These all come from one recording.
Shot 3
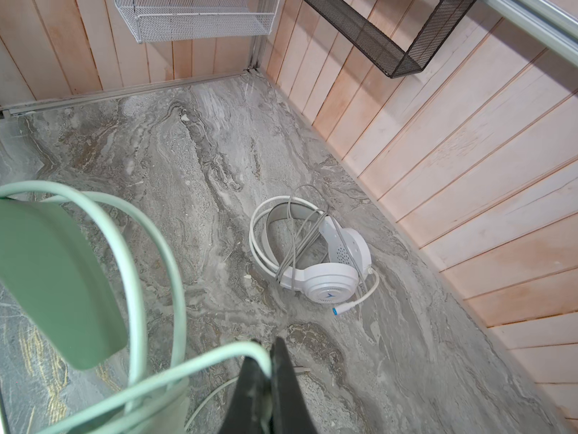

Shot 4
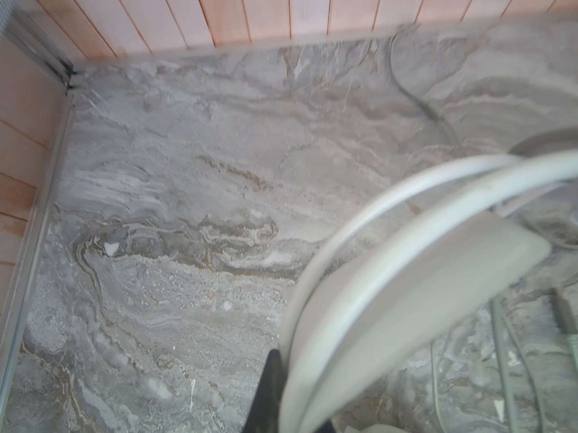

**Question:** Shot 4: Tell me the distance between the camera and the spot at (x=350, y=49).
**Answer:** 0.394 m.

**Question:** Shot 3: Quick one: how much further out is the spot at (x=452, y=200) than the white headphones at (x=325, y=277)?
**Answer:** 0.165 m.

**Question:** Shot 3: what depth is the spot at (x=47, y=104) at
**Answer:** 0.486 m.

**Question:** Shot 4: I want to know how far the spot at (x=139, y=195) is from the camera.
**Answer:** 0.346 m.

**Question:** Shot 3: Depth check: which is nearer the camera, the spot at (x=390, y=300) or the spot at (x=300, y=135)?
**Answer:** The spot at (x=390, y=300).

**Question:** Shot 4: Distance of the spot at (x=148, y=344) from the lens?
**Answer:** 0.287 m.

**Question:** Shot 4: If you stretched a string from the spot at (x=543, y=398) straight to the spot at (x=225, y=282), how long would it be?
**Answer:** 0.359 m.

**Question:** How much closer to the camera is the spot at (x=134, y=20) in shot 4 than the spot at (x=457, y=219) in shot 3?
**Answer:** 0.153 m.

